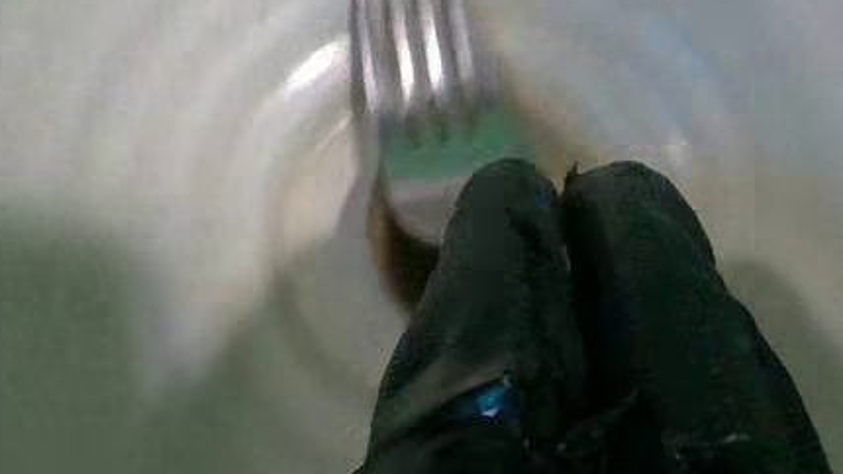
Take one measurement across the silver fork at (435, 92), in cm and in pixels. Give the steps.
True size ≈ 2.8 cm
Edge pixels: (356, 124), (495, 69)
Size in pixels = √((495 − 356)² + (124 − 69)²) = 149 px
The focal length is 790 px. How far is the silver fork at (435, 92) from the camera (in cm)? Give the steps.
Distance from the camera = focal length × true size ÷ size in pixels = 790 × 2.8 ÷ 149 = 14.8 cm
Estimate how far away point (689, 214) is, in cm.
8.8
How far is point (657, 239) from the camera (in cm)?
7.5
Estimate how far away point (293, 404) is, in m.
0.126
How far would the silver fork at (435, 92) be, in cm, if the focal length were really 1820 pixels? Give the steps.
Distance from the camera = focal length × true size ÷ size in pixels = 1820 × 2.8 ÷ 149 = 34.2 cm
